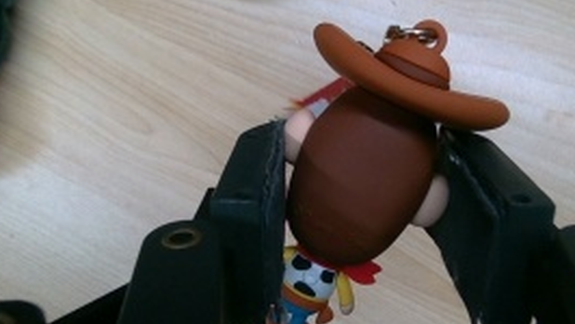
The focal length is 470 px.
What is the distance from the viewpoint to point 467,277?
0.272 feet

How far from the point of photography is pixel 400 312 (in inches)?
9.55

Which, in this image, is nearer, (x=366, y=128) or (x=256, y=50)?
(x=366, y=128)

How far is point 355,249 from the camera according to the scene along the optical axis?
0.09 meters

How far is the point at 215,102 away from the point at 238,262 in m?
0.19

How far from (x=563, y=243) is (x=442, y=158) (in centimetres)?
3.1

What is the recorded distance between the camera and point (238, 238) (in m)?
0.07

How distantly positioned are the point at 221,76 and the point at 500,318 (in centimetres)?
20.3

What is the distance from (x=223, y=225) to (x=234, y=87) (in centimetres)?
18.6

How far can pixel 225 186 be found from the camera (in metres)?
0.08

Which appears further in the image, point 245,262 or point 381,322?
point 381,322

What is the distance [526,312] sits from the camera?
7.7 centimetres

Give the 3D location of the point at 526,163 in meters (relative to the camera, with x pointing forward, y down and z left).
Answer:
(0.242, 0.001, -0.128)

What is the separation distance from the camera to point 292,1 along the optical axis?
25.3 centimetres

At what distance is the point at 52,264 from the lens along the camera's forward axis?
10.01 inches

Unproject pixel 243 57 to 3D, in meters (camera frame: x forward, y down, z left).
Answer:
(0.254, -0.057, 0.023)

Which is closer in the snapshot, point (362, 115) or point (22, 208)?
point (362, 115)

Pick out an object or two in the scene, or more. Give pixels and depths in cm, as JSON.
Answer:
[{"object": "cowboy figure keychain", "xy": [362, 171], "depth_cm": 9.1}]
